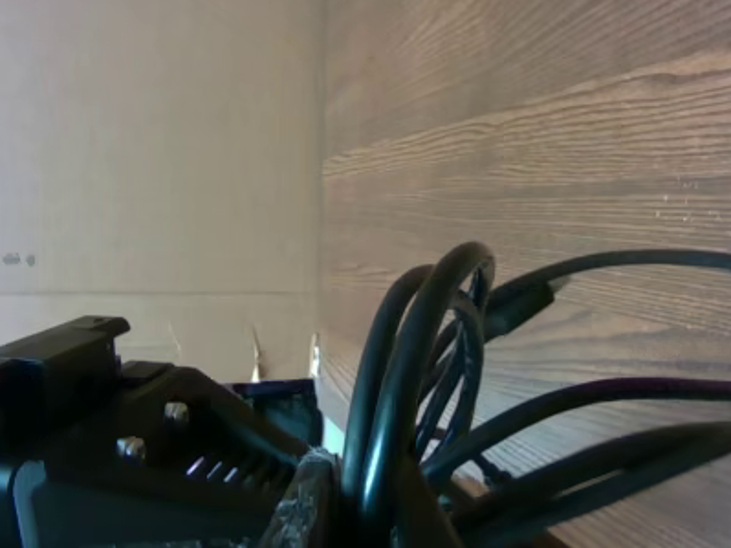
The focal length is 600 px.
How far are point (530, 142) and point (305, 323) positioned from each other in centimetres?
59.9

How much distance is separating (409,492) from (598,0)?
1.423ft

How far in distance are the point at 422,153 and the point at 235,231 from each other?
39.3 cm

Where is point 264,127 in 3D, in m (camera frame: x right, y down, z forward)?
(-0.160, -0.234, 0.949)

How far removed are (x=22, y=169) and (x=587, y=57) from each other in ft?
2.440

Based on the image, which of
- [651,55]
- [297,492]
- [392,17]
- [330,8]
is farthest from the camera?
[330,8]

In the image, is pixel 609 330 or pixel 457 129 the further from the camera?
pixel 457 129

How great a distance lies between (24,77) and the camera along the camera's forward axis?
81.2cm

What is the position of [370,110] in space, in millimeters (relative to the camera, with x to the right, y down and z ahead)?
(8, -222, 806)

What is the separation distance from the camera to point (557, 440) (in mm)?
459

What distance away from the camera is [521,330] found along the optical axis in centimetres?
49.9

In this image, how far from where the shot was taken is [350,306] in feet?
2.860

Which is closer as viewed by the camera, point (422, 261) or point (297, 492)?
point (297, 492)

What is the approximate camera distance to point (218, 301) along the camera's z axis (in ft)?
3.102

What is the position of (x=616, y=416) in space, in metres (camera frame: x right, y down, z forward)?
(0.172, 0.098, 0.403)

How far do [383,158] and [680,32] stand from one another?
0.447 metres

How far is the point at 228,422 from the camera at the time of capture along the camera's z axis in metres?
0.175

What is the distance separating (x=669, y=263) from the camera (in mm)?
362

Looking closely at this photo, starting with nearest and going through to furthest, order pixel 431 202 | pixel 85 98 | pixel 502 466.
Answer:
1. pixel 502 466
2. pixel 431 202
3. pixel 85 98

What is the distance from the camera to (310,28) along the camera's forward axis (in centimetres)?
96.4

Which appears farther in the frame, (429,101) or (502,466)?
(429,101)

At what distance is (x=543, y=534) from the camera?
472 millimetres

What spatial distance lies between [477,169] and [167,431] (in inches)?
17.77
